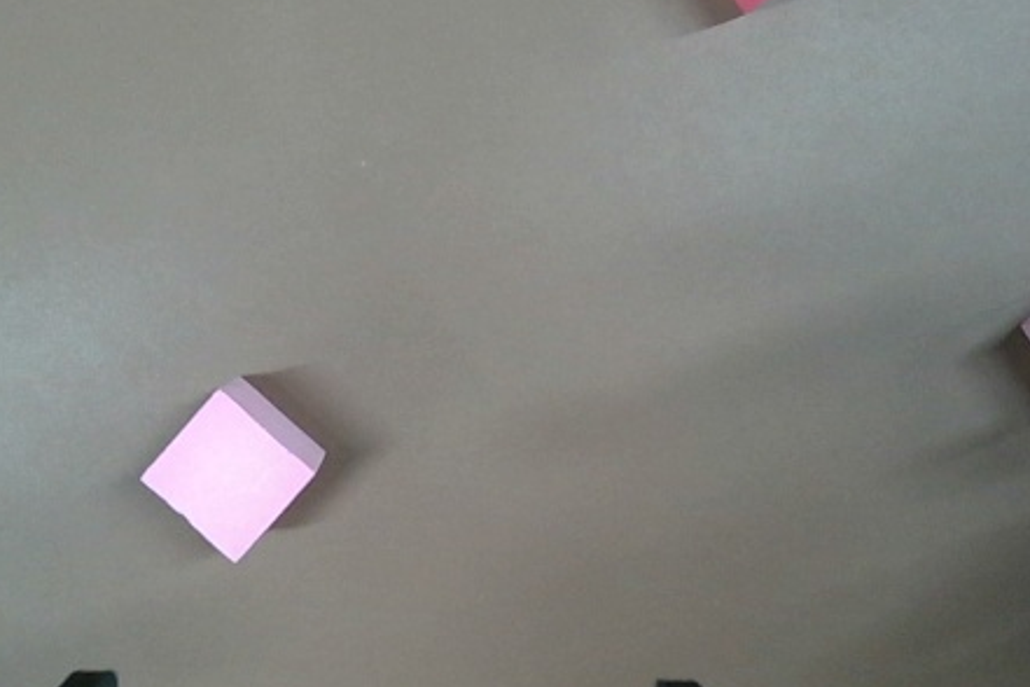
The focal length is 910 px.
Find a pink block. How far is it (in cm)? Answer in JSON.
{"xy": [234, 468], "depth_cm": 43.5}
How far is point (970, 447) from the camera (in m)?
0.51
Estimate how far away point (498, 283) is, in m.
0.49
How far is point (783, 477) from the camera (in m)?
0.51
